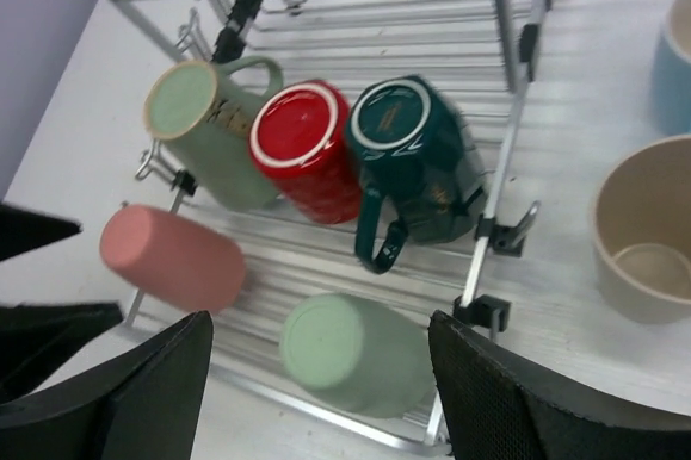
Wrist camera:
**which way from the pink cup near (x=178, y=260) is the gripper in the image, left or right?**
right

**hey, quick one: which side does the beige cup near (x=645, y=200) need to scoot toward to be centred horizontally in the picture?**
left

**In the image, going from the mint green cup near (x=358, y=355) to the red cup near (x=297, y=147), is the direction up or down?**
up

